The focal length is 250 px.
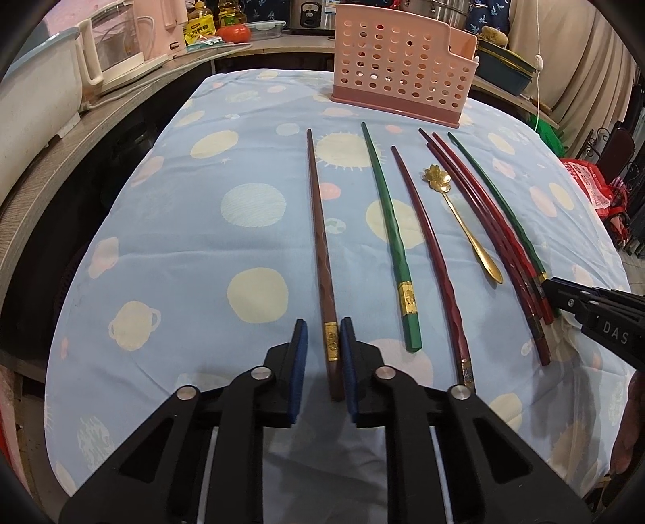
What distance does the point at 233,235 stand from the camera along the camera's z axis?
0.159 metres

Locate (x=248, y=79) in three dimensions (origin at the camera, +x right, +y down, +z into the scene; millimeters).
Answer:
(-136, -334, 350)

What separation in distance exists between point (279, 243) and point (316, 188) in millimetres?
56

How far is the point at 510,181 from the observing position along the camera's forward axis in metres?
0.215

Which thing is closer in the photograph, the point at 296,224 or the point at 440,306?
the point at 440,306

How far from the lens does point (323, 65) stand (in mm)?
534

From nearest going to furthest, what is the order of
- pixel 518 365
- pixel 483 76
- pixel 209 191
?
pixel 518 365, pixel 209 191, pixel 483 76

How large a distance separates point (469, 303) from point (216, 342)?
153 mm

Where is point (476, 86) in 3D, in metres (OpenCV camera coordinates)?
(0.476, -0.541, 0.513)

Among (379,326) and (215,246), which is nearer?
(379,326)

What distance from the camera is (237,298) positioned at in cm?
13.5

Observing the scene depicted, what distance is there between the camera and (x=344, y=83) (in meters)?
0.268

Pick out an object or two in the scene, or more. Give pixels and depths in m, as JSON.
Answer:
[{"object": "gold flower spoon", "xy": [482, 254], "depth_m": 0.155}, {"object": "brown chopstick", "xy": [320, 225], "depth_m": 0.165}, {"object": "pink perforated utensil basket", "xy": [403, 68], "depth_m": 0.226}, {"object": "blue planet-print tablecloth", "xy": [201, 250], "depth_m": 0.151}, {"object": "green chopstick", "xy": [389, 225], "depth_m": 0.167}]

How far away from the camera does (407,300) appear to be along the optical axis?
0.134 m

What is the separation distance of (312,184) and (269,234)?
0.187 feet

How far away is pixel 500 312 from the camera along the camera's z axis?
13.3 centimetres

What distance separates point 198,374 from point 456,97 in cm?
39.5

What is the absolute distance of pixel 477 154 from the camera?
0.238 meters
